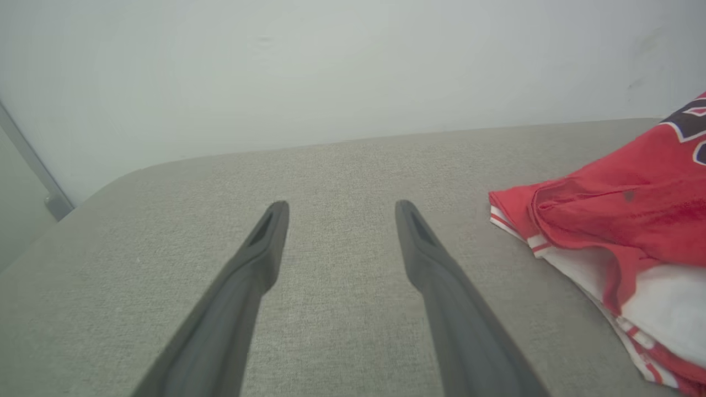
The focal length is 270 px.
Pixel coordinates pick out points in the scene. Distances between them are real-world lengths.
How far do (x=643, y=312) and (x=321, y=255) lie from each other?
0.241 metres

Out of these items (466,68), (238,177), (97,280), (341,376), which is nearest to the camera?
(341,376)

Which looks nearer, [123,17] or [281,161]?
[281,161]

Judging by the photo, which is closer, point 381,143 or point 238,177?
point 238,177

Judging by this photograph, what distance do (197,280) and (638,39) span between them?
0.940 metres

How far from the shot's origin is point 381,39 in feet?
1.762

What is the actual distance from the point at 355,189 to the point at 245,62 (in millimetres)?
406

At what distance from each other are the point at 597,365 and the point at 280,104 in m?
0.612

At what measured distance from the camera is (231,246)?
260 millimetres

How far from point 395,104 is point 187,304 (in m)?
0.540

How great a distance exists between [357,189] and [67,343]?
287mm

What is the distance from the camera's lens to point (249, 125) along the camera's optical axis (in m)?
0.614

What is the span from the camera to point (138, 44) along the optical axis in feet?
1.674

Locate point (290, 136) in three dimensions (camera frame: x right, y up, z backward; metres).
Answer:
(-0.146, 0.124, -0.632)

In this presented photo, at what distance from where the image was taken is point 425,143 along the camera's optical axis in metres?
0.433

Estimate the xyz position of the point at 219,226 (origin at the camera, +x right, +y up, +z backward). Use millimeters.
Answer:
(-143, -40, -286)

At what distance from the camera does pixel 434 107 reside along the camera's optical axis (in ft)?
2.036

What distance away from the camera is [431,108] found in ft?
2.039

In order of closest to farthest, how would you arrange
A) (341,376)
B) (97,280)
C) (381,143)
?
(341,376), (97,280), (381,143)

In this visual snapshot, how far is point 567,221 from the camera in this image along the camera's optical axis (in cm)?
20.7

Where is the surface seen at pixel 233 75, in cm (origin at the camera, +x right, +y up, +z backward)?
(-24.9, 23.6, -55.4)

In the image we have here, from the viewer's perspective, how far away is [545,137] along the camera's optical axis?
41.4cm

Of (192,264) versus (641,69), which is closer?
(192,264)
